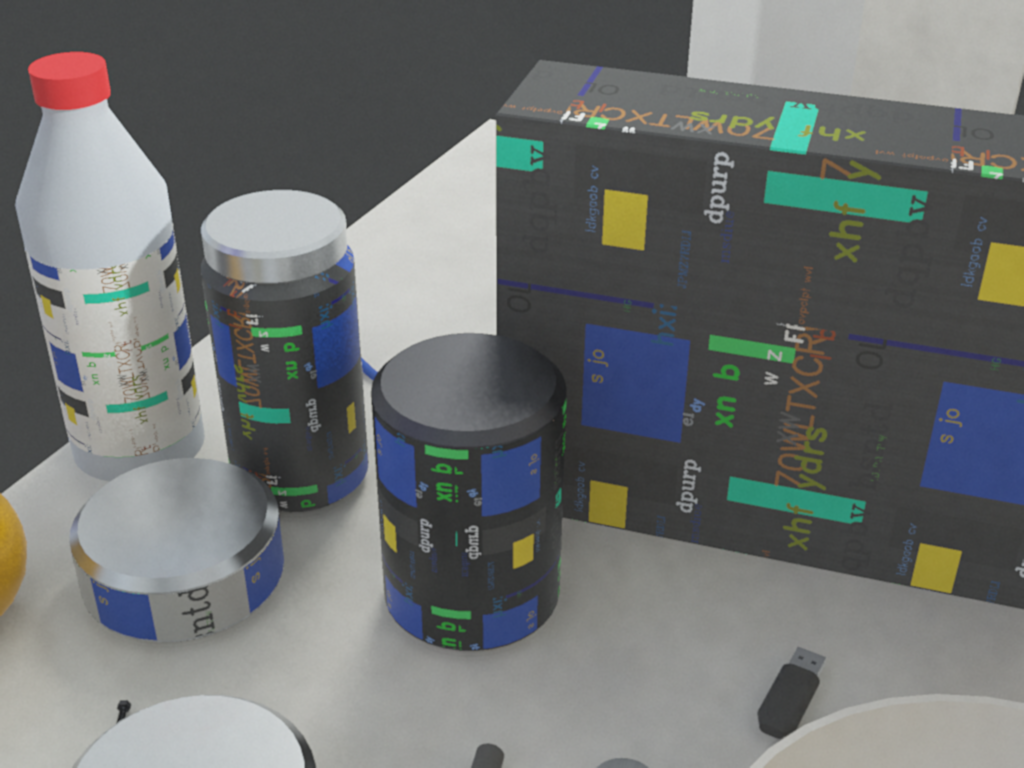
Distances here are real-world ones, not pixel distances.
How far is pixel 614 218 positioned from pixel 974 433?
163mm

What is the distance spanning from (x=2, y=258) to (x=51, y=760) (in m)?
1.826

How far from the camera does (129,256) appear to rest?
56.3 centimetres

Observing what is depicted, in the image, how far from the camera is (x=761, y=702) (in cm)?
51.3

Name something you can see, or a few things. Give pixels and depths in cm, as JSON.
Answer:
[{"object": "can", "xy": [177, 549], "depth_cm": 53.2}]

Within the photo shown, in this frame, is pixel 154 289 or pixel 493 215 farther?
pixel 493 215

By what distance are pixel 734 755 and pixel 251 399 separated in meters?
0.245

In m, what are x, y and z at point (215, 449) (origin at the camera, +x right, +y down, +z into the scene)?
(-0.144, 0.032, 0.645)

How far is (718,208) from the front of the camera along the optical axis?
19.54 inches

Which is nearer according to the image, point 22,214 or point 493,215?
point 22,214

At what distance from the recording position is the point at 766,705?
0.501 meters

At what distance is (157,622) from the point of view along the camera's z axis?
20.71 inches

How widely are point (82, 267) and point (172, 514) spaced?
11.1 centimetres

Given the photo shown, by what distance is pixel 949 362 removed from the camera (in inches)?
19.80

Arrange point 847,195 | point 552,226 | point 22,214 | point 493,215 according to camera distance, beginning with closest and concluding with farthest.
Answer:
1. point 847,195
2. point 552,226
3. point 22,214
4. point 493,215

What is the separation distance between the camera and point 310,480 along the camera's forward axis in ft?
1.935

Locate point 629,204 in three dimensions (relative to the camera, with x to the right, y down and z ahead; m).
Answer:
(0.045, -0.068, 0.506)

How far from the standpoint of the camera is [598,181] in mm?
505
